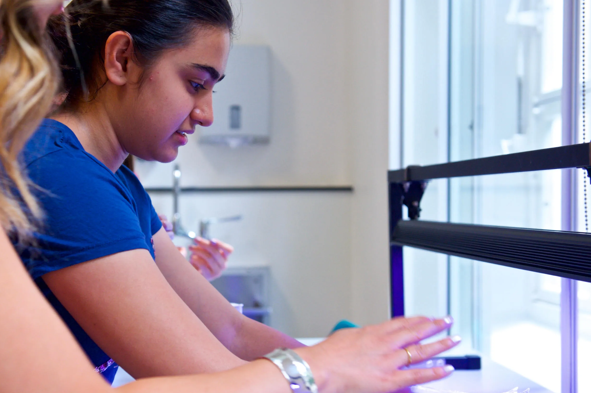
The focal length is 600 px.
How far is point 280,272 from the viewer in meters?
2.91

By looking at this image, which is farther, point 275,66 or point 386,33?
point 275,66

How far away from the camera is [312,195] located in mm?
2937

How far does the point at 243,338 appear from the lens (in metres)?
1.10

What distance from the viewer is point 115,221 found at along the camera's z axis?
65cm

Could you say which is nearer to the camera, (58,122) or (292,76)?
(58,122)

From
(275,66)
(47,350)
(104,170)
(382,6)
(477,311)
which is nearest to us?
(47,350)

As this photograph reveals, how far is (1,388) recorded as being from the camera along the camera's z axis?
39 cm

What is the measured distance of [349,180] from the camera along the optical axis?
2989mm

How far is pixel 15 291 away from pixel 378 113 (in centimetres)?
227

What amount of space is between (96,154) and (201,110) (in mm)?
174

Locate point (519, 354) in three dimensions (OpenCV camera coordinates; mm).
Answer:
(704, 499, 1942)

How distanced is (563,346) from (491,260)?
0.50 m

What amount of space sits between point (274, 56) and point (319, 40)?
24 cm

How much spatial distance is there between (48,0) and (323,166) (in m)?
2.56

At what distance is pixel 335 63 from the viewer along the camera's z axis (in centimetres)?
305

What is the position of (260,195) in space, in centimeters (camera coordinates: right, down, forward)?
(-17, 0, 290)

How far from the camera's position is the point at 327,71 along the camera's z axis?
9.98ft

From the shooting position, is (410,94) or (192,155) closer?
(410,94)

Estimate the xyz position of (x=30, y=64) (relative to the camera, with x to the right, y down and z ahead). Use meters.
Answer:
(-0.22, -0.11, 0.48)

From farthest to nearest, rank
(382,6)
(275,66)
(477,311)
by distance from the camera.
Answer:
1. (275,66)
2. (382,6)
3. (477,311)

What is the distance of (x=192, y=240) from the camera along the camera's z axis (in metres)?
2.46

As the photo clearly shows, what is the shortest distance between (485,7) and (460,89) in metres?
0.28
